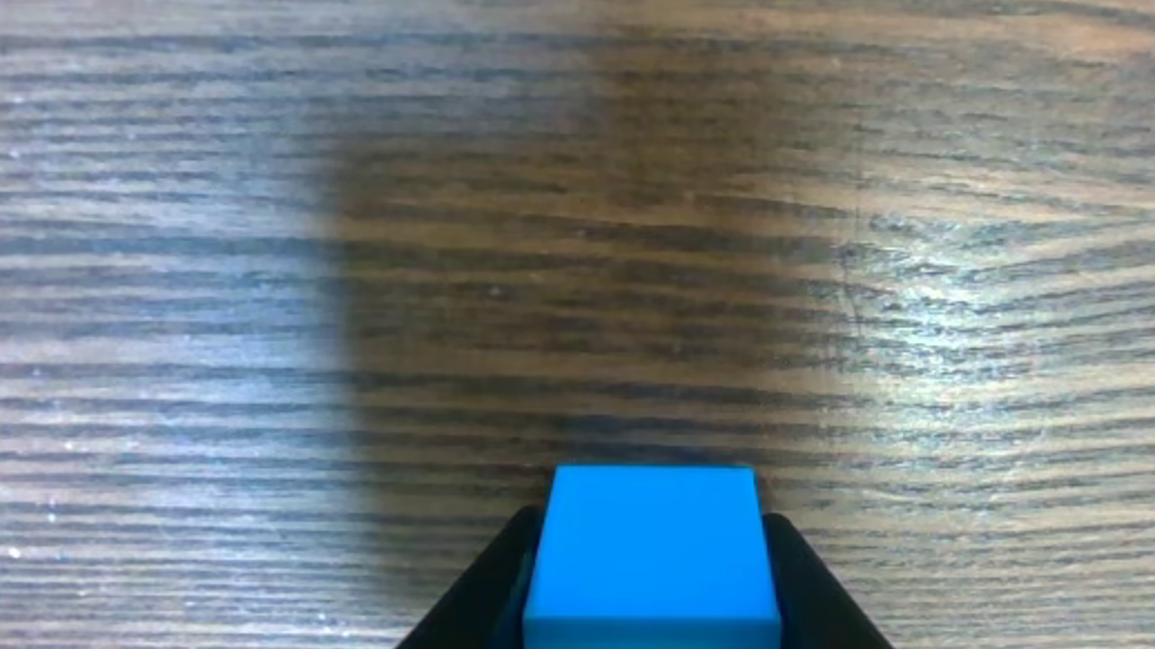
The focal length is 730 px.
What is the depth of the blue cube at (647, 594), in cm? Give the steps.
Real size ≈ 2.4 cm
Opposite edges: (529, 594), (774, 594)
Size in pixels = 774 − 529 = 245 px
Depth = focal length × real size / size in pixels = 730 × 2.4 / 245 = 7.2 cm
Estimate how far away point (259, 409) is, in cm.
9.2
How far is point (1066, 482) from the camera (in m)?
0.10
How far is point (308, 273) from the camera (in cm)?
8.5
